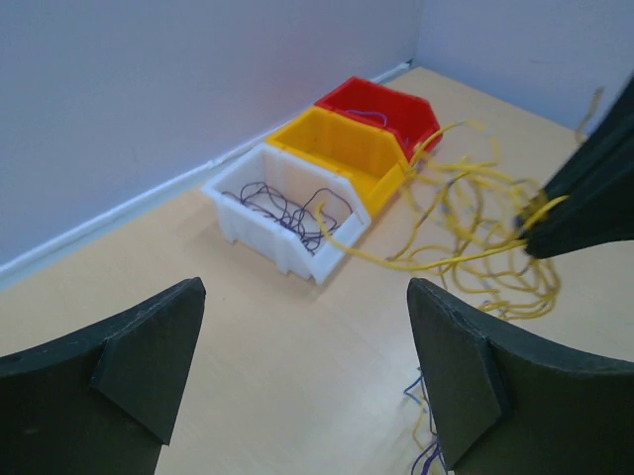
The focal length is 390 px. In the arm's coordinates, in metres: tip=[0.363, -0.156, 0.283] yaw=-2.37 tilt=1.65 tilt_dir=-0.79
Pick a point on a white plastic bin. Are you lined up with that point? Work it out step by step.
White plastic bin: at (267, 163)
Where the gripper would land if it went straight down: (316, 468)
Offset right in the image ≈ -0.069 m
Offset up in the image ≈ 0.357 m
Image right, in the arm's axes = (cos(yaw), sin(yaw)) = (cos(-2.37), sin(-2.37)) = (-0.717, -0.697)
Image up, in the arm's axes = (-sin(yaw), cos(yaw)) = (0.697, -0.717)
Move = offset right × image right + offset up × image up = -0.069 × (-0.717, -0.697) + 0.357 × (0.697, -0.717) = (0.298, -0.208) m
Goal = tip + move = (0.363, -0.156) + (0.298, -0.208) = (0.661, -0.364) m
Length of the move = √(0.298² + (-0.208)²) = 0.363 m
Lined up (within 0.02 m)? 0.363 ≥ 0.02, so no
